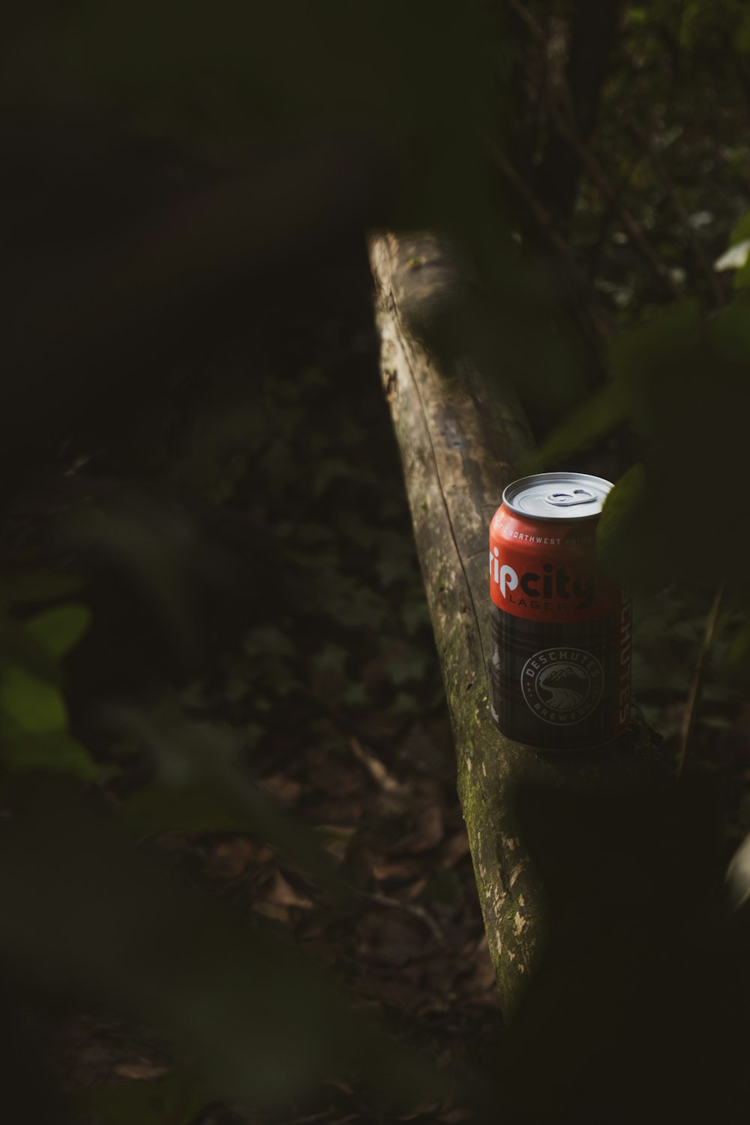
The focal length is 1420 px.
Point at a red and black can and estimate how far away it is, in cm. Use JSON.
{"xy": [556, 616], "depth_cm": 64.1}
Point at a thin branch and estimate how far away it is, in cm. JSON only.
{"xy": [698, 681], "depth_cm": 69.3}
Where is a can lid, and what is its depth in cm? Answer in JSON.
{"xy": [556, 496], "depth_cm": 65.5}
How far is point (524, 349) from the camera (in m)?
0.320
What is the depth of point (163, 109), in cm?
29.2
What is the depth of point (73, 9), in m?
0.284
